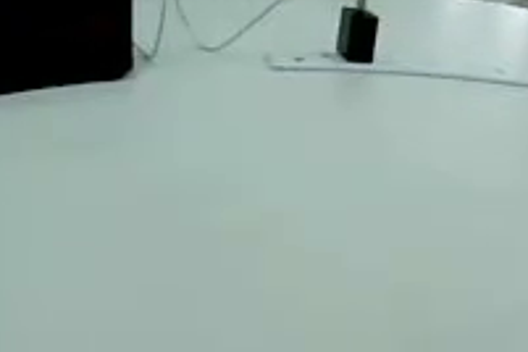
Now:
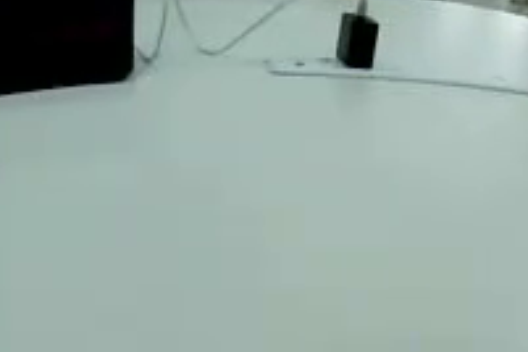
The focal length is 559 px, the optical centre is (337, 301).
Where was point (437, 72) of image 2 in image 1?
[439, 65]
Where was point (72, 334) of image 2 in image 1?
[73, 333]
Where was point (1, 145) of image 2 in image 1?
[1, 145]
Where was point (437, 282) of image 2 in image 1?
[439, 276]
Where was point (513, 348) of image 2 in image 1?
[516, 342]
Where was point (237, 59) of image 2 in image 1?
[238, 55]
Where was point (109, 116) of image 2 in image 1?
[109, 114]
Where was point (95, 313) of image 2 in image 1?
[96, 312]
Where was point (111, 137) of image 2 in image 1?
[112, 135]
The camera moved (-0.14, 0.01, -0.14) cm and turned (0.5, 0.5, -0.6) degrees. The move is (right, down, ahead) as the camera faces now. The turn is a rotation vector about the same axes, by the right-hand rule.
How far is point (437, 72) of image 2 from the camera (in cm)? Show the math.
In image 1: (439, 65)
Lens distortion: too large to triangulate
Estimated depth ≈ 57.1 cm
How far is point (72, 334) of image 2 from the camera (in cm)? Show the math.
In image 1: (73, 333)
Lens distortion: too large to triangulate
Estimated depth ≈ 21.2 cm
